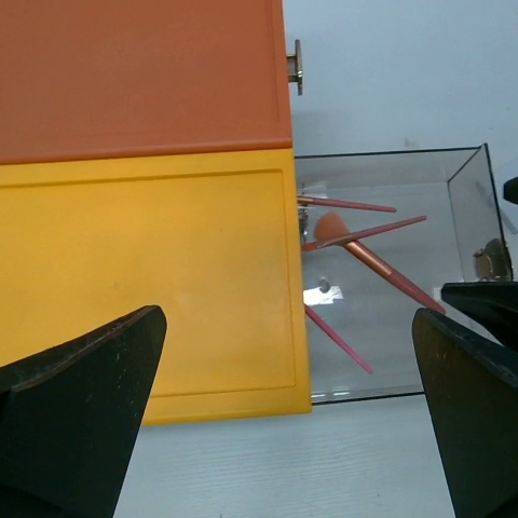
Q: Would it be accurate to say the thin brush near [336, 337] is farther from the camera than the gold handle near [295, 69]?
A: Yes.
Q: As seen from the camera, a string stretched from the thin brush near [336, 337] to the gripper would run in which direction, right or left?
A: Left.
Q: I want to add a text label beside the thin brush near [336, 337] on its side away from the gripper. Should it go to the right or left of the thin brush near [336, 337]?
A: Right.
